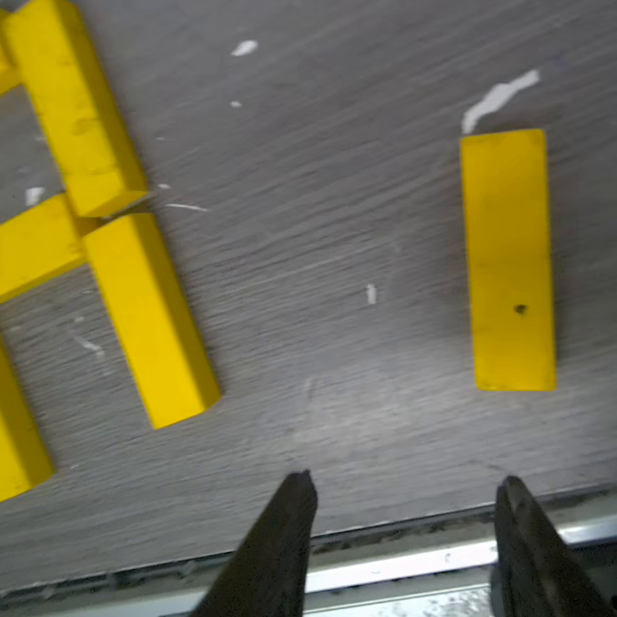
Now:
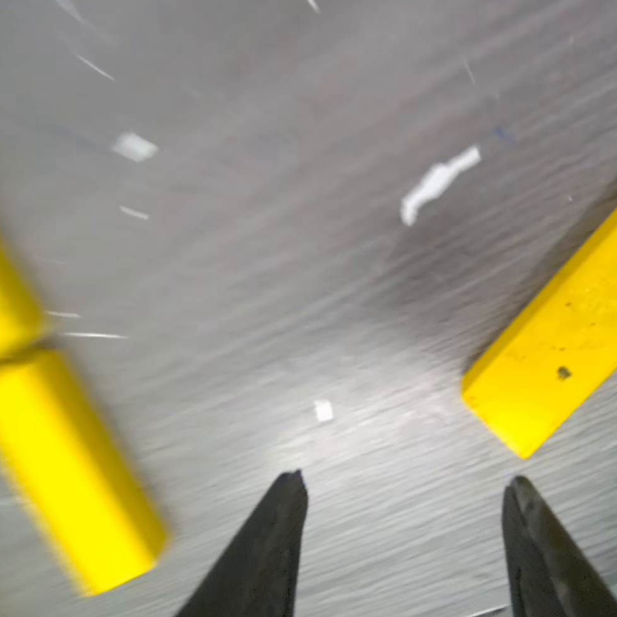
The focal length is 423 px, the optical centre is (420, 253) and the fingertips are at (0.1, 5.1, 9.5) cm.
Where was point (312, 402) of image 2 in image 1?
[361, 286]
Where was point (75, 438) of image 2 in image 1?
[161, 288]
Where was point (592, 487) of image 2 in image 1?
[606, 394]
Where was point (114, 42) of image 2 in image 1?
out of view
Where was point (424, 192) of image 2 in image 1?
[484, 106]
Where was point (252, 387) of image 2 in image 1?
[311, 266]
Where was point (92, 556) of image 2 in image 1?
[158, 397]
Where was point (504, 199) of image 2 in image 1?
[556, 118]
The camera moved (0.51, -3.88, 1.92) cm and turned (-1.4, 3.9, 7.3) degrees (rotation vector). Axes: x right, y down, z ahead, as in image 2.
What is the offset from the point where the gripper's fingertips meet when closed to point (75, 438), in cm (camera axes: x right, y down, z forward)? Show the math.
In image 1: (161, 288)
Lens distortion: small, but non-square pixels can throw off triangulation
Depth ≈ 15.8 cm
Right of the camera ≈ -12.9 cm
Down from the camera ≈ 6.5 cm
Offset = (right, down, depth) - fingertips = (-12.9, 6.5, 15.8) - (0.1, 5.1, 9.5) = (-13.0, 1.4, 6.3) cm
Between the fingers? no
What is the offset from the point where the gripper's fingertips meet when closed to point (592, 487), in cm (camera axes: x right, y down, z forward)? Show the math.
In image 1: (606, 394)
Lens distortion: small
Without the rotation = (606, 394) rotated by (1.4, -3.9, -7.3) degrees = (586, 357)
Disparity in y = 357 - 487 = -130 px
Pixels from centre = 357 - 253 = 104 px
Depth = (focal length × move down - pixels from centre × move ahead) / disparity = (423 × (-3.88) - 104 × 1.92) / (-130) = (-1641.24 - 199.68) / (-130) = -1840.92 / (-130) = 14.2 cm
Right of the camera ≈ 5.8 cm
Down from the camera ≈ 7.4 cm
Offset = (right, down, depth) - fingertips = (5.8, 7.4, 14.2) - (0.1, 5.1, 9.5) = (5.7, 2.3, 4.7) cm
Between the fingers? no
